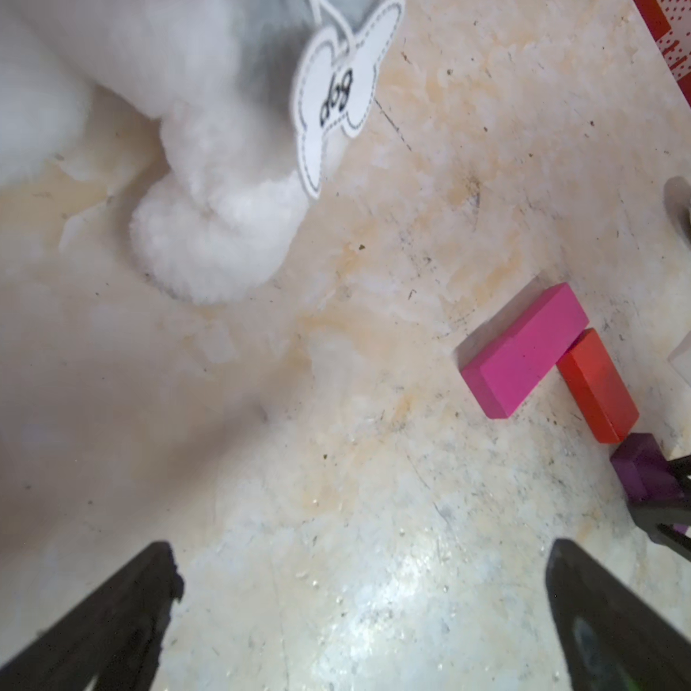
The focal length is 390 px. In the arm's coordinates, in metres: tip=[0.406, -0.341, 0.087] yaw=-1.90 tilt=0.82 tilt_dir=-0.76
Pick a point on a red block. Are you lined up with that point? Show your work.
Red block: at (588, 370)
Spot straight below the gripper: (286, 517)
Error right in the image ≈ 0.173 m
Error up in the image ≈ 0.065 m
Image right, in the arm's axes = (cos(yaw), sin(yaw)) = (cos(-1.90), sin(-1.90)) = (-0.323, -0.946)
Image up, in the arm's axes = (-sin(yaw), cos(yaw)) = (0.946, -0.323)
Move = error right * image right + error up * image up = 0.173 * (-0.323, -0.946) + 0.065 * (0.946, -0.323) = (0.006, -0.185) m
New position = tip + move = (0.406, -0.341) + (0.006, -0.185) = (0.412, -0.526) m
Distance to move = sqrt(0.006^2 + (-0.185)^2) = 0.185 m
Lined up (within 0.02 m)? 0.185 >= 0.02, so no
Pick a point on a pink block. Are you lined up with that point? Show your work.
Pink block: at (511, 365)
Spot straight below the gripper: (286, 517)
Error right in the image ≈ 0.111 m
Error up in the image ≈ 0.063 m
Image right, in the arm's axes = (cos(yaw), sin(yaw)) = (cos(-1.90), sin(-1.90)) = (-0.323, -0.946)
Image up, in the arm's axes = (-sin(yaw), cos(yaw)) = (0.946, -0.323)
Move = error right * image right + error up * image up = 0.111 * (-0.323, -0.946) + 0.063 * (0.946, -0.323) = (0.024, -0.125) m
New position = tip + move = (0.406, -0.341) + (0.024, -0.125) = (0.430, -0.466) m
Distance to move = sqrt(0.024^2 + (-0.125)^2) = 0.127 m
Lined up (within 0.02 m)? 0.127 >= 0.02, so no
